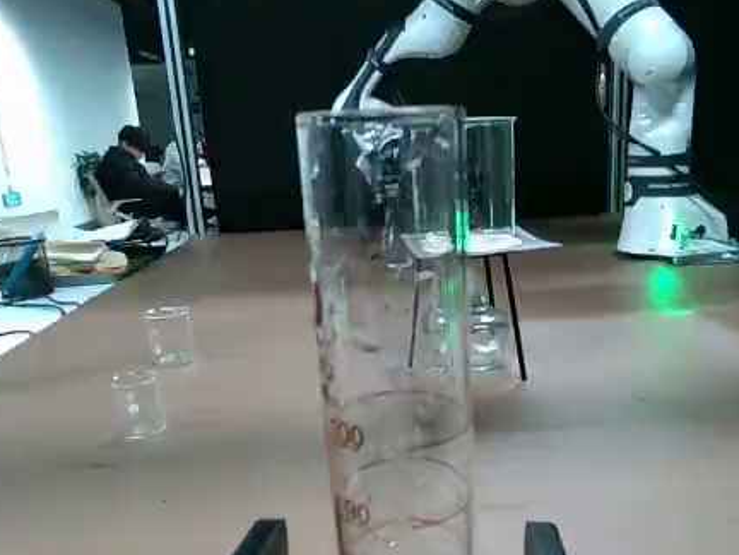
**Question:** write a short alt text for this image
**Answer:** lab-style glassware on a brown tabletop with a white robot arm in the background.

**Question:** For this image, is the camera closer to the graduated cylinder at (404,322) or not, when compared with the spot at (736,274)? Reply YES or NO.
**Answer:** YES.

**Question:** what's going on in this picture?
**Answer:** a tall clear measuring cylinder stands close to the camera on a brown table, with small clear cups, a beaker on a tripod stand and a white robot arm behind it, and a person sitting off to the left.

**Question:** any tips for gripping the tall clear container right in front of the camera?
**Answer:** gently and upright, it looks breakable

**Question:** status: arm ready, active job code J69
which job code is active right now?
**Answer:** J69

